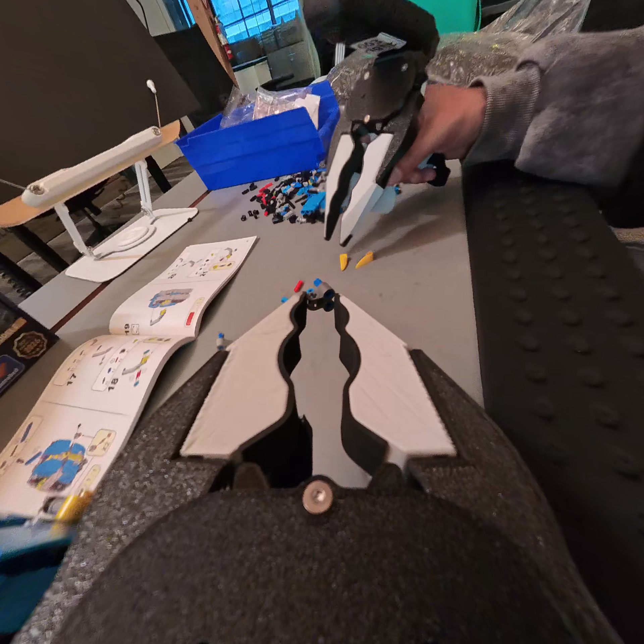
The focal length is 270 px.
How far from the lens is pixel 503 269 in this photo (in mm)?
213

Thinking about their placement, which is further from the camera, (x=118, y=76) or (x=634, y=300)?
(x=118, y=76)

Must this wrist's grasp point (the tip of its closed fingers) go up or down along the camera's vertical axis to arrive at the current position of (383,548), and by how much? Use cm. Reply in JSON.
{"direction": "down", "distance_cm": 5.2}

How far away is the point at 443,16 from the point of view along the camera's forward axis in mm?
965

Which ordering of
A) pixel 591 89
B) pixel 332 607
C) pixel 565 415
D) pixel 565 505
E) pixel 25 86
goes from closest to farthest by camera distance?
pixel 332 607 < pixel 565 505 < pixel 565 415 < pixel 591 89 < pixel 25 86

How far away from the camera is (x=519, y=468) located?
0.198 feet

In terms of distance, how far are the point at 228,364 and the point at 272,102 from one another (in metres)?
0.63

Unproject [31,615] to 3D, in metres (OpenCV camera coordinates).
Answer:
(-0.081, 0.081, 0.075)

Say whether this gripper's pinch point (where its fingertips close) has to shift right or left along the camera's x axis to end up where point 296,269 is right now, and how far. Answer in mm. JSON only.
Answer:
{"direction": "left", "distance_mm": 30}

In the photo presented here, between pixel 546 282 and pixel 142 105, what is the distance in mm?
586

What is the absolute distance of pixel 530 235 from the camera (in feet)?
0.75

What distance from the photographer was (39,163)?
0.34m

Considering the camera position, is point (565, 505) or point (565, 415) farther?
point (565, 415)

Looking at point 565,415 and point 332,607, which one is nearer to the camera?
point 332,607

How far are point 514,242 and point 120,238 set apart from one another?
2.023 feet

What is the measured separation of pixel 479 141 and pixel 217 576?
36.0 centimetres

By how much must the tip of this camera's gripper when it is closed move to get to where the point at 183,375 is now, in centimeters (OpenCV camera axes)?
(-12.9, 6.4, 9.8)

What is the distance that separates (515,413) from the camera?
14.7cm

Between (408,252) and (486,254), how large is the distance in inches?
3.00

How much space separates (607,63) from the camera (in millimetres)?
212

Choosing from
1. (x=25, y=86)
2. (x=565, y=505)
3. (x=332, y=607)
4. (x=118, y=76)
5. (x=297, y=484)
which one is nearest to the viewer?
(x=332, y=607)

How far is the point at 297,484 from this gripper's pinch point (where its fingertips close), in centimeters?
11.5

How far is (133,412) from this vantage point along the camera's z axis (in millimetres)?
223

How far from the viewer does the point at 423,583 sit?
4.1cm

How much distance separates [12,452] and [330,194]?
1.218ft

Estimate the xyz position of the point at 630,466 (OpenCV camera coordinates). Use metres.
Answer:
(0.134, 0.063, 0.118)

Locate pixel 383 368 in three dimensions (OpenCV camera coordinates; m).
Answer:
(0.020, 0.015, 0.087)
